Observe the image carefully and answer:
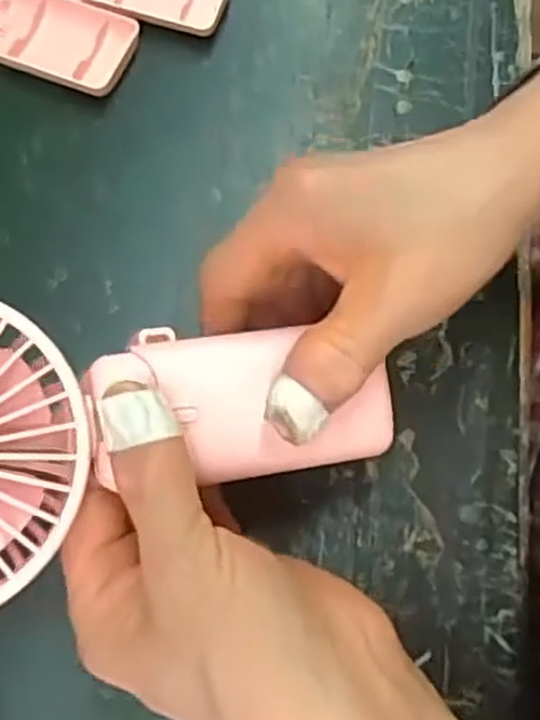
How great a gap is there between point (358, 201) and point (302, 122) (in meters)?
0.154

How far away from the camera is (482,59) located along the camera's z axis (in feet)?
1.219

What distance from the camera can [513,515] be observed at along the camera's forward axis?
0.988 feet

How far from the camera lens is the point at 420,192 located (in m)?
0.219

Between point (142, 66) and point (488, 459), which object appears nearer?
point (488, 459)

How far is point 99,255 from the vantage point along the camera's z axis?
1.075 ft

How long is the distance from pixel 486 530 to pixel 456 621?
0.035 meters

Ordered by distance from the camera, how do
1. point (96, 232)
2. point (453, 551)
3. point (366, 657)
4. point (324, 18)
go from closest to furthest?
1. point (366, 657)
2. point (453, 551)
3. point (96, 232)
4. point (324, 18)

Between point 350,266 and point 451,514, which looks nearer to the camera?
point 350,266

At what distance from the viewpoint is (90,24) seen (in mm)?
352

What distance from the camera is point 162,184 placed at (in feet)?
1.111

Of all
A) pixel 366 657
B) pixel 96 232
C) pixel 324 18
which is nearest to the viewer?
pixel 366 657

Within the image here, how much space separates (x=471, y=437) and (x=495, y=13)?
0.742 ft

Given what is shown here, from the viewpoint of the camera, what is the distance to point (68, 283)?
322 millimetres

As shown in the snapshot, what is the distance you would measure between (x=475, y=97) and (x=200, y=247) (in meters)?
0.157

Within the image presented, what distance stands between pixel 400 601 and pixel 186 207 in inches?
7.23

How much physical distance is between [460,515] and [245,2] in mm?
271

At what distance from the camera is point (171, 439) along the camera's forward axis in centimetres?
21.2

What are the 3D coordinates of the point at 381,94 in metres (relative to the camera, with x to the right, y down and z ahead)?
(0.055, -0.131, 0.365)

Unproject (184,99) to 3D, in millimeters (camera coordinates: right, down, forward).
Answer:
(-41, -125, 352)

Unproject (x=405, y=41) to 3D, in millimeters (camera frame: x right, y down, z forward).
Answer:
(69, -162, 374)

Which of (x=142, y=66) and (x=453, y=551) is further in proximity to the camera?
(x=142, y=66)

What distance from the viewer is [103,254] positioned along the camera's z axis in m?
0.328
